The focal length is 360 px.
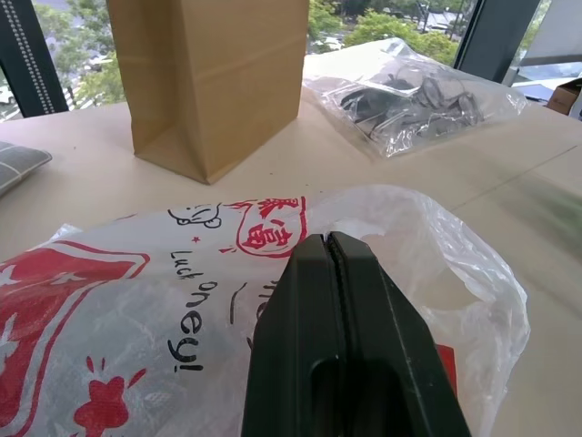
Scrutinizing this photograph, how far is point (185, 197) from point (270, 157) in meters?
0.114

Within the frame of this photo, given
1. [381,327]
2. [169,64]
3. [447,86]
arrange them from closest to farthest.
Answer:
[381,327] → [169,64] → [447,86]

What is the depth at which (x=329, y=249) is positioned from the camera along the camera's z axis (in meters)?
0.085

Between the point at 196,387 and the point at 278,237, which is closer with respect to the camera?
the point at 196,387

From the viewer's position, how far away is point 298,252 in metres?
0.080

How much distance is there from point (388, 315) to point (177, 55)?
28.2 centimetres

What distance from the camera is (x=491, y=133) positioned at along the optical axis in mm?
484

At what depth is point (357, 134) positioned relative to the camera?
17.75 inches

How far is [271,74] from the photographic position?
14.68 inches

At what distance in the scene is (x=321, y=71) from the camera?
52.1 centimetres

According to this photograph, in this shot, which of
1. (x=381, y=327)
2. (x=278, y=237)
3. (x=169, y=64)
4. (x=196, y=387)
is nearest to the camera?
(x=381, y=327)

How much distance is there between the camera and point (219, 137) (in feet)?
1.113

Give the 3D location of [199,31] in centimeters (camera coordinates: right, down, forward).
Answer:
(-7.0, -14.4, 26.9)

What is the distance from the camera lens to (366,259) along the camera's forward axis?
0.075 m

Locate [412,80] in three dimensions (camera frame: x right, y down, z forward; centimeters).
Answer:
(16.5, -19.3, 48.6)

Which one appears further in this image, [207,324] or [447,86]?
[447,86]

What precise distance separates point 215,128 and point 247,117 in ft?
0.165

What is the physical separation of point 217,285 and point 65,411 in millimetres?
52

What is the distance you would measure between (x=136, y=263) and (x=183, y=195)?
0.207 m

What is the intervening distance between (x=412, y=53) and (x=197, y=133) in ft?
1.411

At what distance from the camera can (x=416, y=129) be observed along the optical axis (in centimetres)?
44.1

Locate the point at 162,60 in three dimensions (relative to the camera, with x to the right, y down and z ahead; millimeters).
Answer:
(-106, -133, 292)
